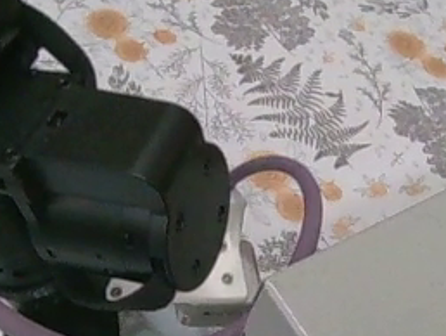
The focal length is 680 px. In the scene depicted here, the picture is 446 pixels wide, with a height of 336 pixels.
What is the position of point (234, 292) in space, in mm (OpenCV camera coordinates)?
(6, 61, 330)

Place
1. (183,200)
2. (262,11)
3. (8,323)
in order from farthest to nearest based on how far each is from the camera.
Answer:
(262,11), (183,200), (8,323)

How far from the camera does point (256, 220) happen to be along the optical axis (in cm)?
54.7

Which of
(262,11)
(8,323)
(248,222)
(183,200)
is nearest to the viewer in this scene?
(8,323)

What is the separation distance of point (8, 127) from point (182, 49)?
16.80 inches

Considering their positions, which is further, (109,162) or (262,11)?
(262,11)

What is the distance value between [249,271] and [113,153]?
14.0cm

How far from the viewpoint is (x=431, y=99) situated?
665mm

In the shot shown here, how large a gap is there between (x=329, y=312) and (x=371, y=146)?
514 mm

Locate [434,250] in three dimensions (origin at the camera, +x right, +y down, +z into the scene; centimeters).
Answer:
(4.0, 1.6, 12.7)

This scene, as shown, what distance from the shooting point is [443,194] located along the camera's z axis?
0.135 m

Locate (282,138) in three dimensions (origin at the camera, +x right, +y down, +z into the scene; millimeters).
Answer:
(53, -26, 604)

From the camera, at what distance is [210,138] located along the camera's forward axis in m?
0.591

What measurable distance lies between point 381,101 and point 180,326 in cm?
33.7

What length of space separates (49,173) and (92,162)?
0.017m

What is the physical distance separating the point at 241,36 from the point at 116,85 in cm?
14.1

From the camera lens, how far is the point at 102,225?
0.230 meters

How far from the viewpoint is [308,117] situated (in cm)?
62.4

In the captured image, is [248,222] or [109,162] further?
[248,222]

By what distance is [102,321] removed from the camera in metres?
0.324

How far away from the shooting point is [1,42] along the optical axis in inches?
9.66

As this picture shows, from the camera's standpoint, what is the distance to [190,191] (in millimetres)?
236

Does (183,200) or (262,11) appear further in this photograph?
(262,11)
